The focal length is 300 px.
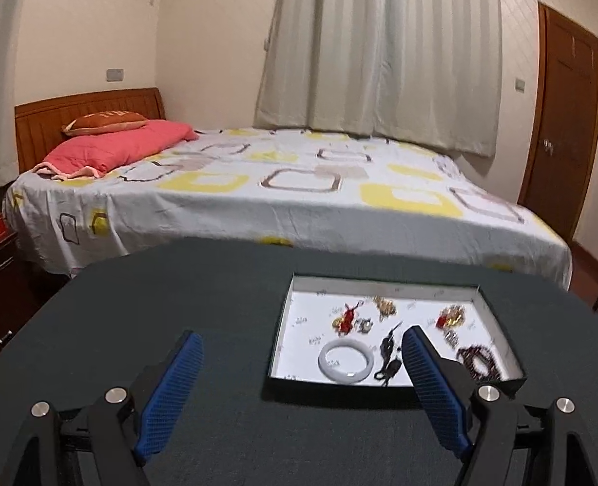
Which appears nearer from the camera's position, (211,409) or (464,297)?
(211,409)

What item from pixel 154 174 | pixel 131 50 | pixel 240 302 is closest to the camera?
pixel 240 302

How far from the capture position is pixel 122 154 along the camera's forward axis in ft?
3.531

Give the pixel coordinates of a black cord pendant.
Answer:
(388, 353)

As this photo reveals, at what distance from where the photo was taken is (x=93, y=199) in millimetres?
758

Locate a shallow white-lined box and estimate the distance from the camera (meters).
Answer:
(487, 316), 0.406 meters

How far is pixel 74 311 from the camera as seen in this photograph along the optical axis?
1.302ft

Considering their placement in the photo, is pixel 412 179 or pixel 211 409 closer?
pixel 211 409

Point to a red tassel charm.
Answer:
[346, 318]

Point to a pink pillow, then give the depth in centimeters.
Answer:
[114,155], 103.3 centimeters

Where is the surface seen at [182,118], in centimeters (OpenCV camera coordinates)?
(-90.5, -97.3, 204.7)

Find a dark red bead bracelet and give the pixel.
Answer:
(477, 359)

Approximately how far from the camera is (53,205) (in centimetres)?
77.7

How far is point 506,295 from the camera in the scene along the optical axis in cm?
50.5

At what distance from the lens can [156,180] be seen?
84.3cm

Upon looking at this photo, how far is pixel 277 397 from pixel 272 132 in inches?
70.65

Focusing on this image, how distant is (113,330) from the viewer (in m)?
0.375

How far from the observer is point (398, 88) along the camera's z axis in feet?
5.470

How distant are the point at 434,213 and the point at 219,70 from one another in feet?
6.323

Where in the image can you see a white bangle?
(344, 358)

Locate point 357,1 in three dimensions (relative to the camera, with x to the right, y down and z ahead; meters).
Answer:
(0.373, -1.586, 1.452)

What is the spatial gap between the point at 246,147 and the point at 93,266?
38.56 inches

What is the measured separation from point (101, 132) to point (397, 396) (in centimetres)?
148.0
